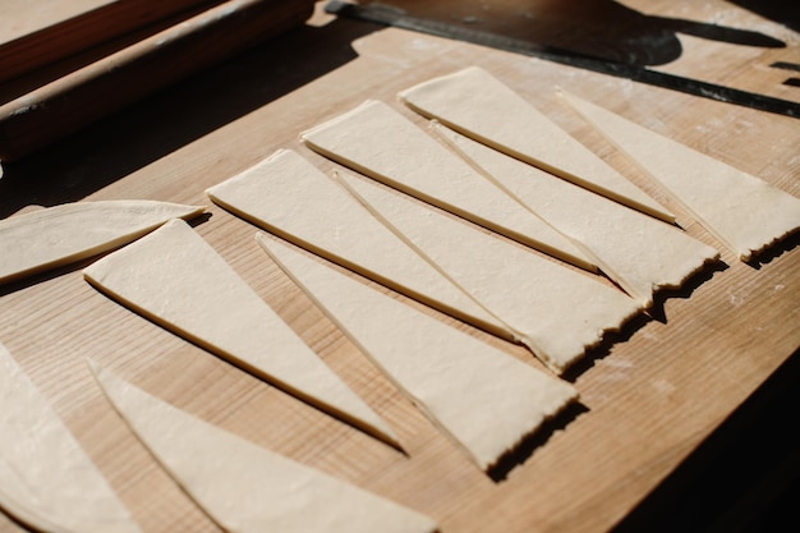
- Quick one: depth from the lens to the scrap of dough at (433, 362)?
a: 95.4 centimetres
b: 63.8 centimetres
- b
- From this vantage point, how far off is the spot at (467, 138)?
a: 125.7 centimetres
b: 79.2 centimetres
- b
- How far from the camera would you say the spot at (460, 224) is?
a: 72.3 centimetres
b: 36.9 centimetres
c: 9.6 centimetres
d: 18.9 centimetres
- a
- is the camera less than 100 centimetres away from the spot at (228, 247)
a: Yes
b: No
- a
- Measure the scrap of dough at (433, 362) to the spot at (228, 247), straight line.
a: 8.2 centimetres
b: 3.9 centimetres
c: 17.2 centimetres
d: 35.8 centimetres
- c
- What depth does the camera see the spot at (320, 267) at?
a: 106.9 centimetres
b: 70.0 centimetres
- b
